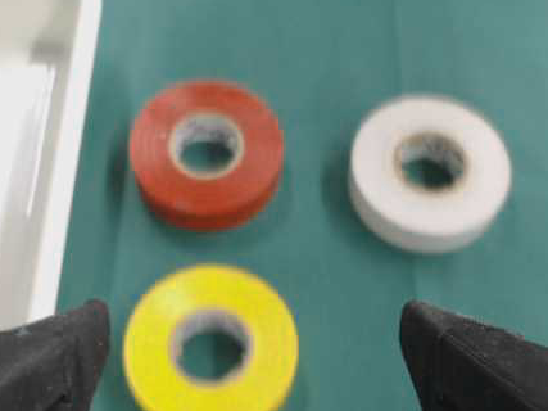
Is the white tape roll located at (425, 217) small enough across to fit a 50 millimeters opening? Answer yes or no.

no

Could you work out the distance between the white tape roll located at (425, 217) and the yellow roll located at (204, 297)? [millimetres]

109

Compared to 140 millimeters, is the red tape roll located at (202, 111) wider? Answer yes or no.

no

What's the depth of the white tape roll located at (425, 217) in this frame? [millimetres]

377

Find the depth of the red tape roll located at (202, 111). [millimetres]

398

